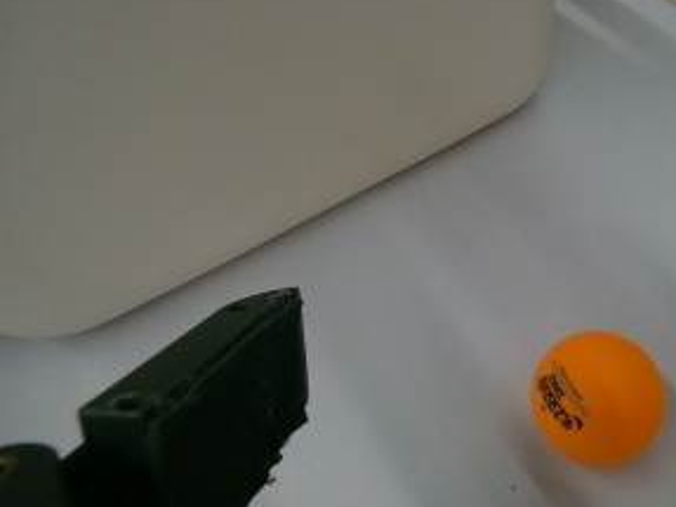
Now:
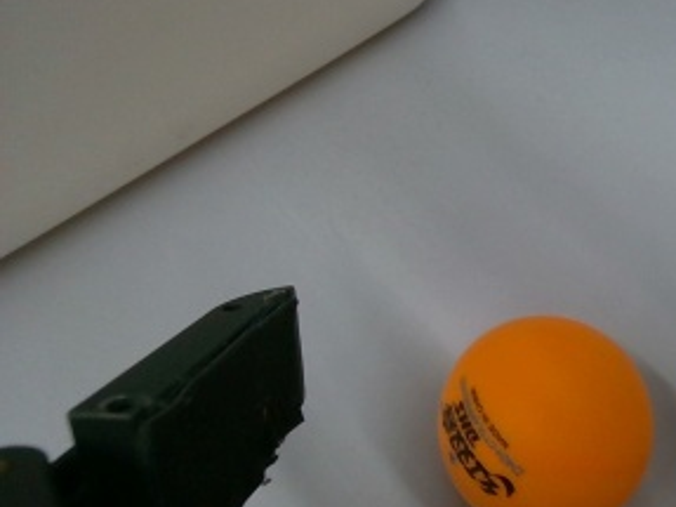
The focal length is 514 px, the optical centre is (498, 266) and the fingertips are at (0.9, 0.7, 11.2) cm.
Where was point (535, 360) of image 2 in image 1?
[599, 352]
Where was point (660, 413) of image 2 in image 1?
[669, 400]
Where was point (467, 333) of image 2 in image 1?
[532, 347]
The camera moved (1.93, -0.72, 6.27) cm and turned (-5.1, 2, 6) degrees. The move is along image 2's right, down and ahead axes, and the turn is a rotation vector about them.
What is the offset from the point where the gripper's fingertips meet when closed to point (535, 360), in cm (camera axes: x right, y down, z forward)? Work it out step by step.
In image 1: (599, 352)
Lens distortion: small
Corrected for the turn = (599, 352) rotated by (5.1, -2, -6) degrees = (586, 295)
Parallax in y = 295 − 360 = -65 px
Pixels from centre = 295 − 266 = 29 px
Depth = (focal length × move down − pixels from centre × move ahead) / parallax = (514 × (-0.72) − 29 × 6.27) / (-65) = (-370.08 − 181.83) / (-65) = -551.91 / (-65) = 8.5 cm
Right of the camera = (x − centre x) × depth / focal length = (535 − 498) × 8.5 / 514 = 0.6 cm
Down from the camera = (y − centre y) × depth / focal length = (360 − 266) × 8.5 / 514 = 1.6 cm
From the fingertips = (right, down, depth) − fingertips = (0.6, 1.6, 8.5) − (0.9, 0.7, 11.2) = (-0.3, 0.9, -2.7) cm
Between the fingers? maybe
